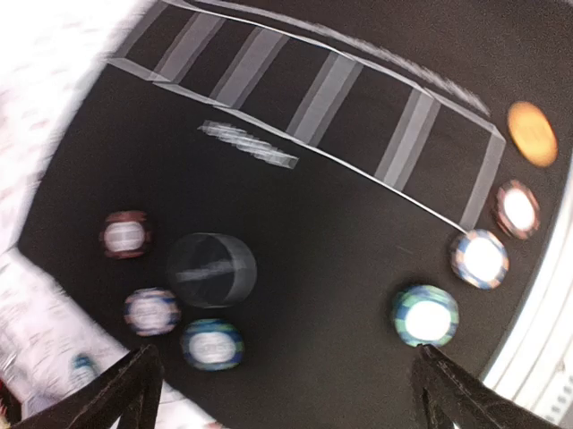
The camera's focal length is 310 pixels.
Query: does the surface at (x=300, y=402) sit further than 50 cm away from the lens
A: No
B: Yes
Result: A
Query: Report the depth value at the surface at (x=278, y=81).
A: 8.7 cm
B: 12.3 cm
C: 24.5 cm
D: 17.3 cm
Result: C
Query: In this image, is the surface at (x=381, y=416) over 11 cm away from the camera?
A: Yes
B: No
Result: A
Query: Which is closer to the camera if you compare the surface at (x=428, y=261) and the surface at (x=432, y=415)?
A: the surface at (x=432, y=415)
B: the surface at (x=428, y=261)
Result: A
Query: how far is the surface at (x=281, y=393) from the surface at (x=300, y=402) in real life
Result: 1.7 cm
Query: Using depth, how far is the surface at (x=381, y=416) from the surface at (x=278, y=81)?
A: 41.9 cm
B: 28.9 cm
C: 60.8 cm
Result: B
Query: How far away from the viewer does the surface at (x=281, y=393) sit?
A: 21.1 cm
B: 35.4 cm
C: 7.6 cm
D: 12.6 cm
Result: A
